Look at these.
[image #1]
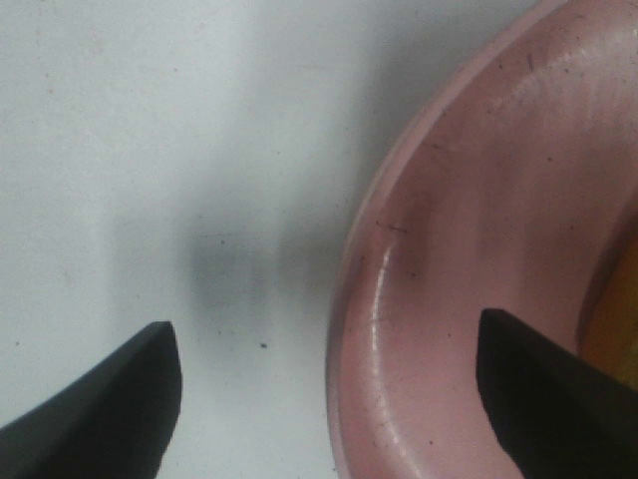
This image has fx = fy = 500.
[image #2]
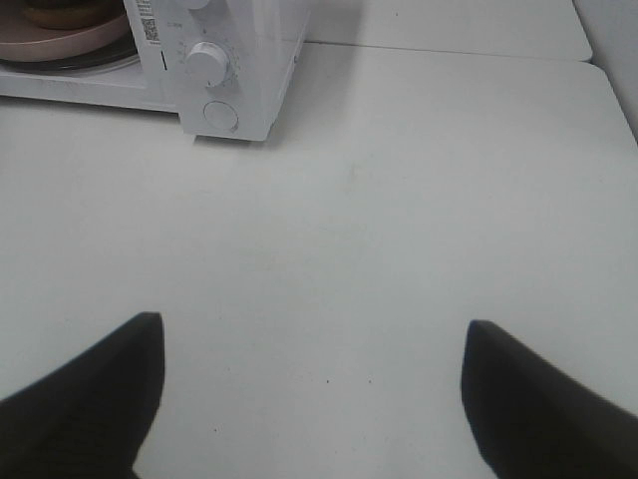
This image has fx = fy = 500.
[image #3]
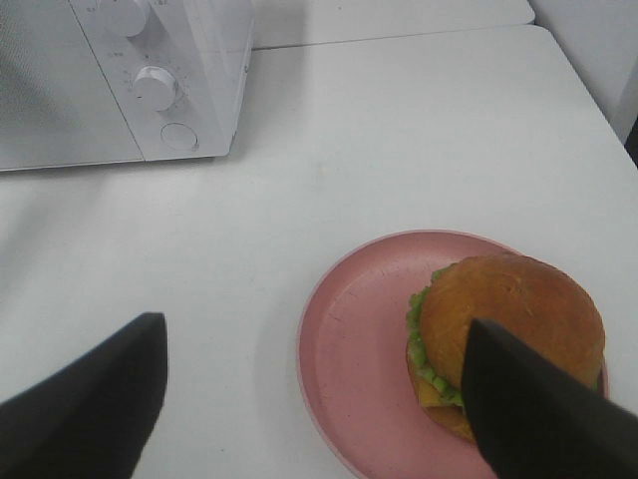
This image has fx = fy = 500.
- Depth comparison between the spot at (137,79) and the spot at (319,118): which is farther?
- the spot at (319,118)
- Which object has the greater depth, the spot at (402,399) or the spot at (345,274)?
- the spot at (345,274)
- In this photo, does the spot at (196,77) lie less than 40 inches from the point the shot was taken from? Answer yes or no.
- yes
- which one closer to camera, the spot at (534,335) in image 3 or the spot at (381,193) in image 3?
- the spot at (534,335) in image 3
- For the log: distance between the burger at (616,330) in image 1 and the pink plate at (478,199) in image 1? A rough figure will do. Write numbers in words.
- two inches
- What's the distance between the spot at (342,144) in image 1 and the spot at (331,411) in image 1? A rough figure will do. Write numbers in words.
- three inches
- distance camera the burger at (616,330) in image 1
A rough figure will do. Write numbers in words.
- six inches
